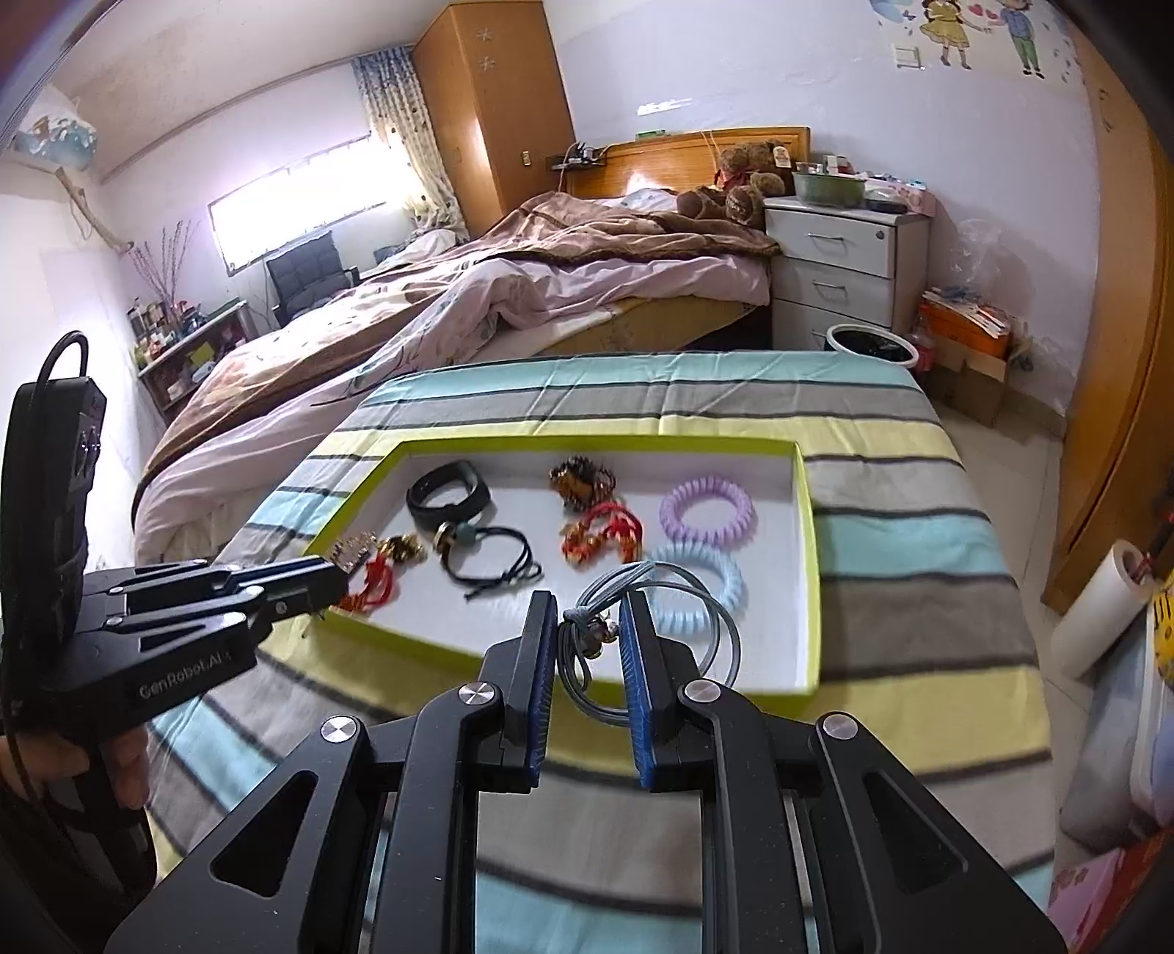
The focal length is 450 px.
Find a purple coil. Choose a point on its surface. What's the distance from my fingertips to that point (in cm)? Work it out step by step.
Where the fingertips would meet: at (587, 617), depth ~ 12.9 cm
Purple coil: at (735, 531), depth ~ 22.9 cm
Forward = object depth - fingertip depth = 22.9 - 12.9 = 10.0 cm
Right of the fingertips ~ 7.9 cm
Down from the fingertips ~ -1.6 cm
Total distance = sqrt(forward**2 + right**2 + down**2) = sqrt(10.0**2 + 7.9**2 + (-1.6)**2) = 12.8 cm
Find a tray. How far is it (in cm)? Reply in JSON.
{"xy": [430, 621], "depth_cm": 22.8}
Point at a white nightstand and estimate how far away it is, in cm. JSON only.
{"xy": [845, 263], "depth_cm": 91.9}
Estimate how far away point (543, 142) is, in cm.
193.8
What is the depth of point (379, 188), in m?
2.219
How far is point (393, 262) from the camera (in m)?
2.283
